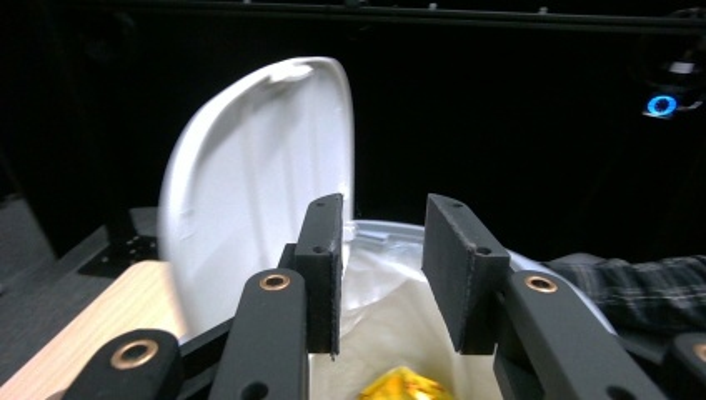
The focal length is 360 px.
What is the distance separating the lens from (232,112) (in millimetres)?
115

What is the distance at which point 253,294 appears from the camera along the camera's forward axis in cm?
6.9

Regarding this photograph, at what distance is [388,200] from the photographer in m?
1.43

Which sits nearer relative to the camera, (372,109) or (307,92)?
(307,92)

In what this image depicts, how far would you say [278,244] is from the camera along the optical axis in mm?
162

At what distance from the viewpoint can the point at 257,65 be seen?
1.25 metres

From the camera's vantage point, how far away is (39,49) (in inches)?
46.55

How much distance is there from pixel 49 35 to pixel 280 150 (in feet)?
4.83

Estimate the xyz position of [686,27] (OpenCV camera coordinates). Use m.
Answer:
(0.884, -0.458, 0.954)

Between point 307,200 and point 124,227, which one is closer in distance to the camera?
point 307,200

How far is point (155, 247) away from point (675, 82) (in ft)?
6.61

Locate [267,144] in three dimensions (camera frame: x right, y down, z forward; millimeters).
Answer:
(-34, -22, 144)

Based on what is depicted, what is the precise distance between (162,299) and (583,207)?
1.36 meters

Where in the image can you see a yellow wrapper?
(400, 384)

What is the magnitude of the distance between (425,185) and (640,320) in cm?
95.5

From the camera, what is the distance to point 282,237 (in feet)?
0.54

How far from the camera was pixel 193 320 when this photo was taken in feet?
0.33

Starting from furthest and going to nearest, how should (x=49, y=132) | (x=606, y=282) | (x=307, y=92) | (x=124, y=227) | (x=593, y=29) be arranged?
(x=124, y=227) → (x=49, y=132) → (x=593, y=29) → (x=606, y=282) → (x=307, y=92)
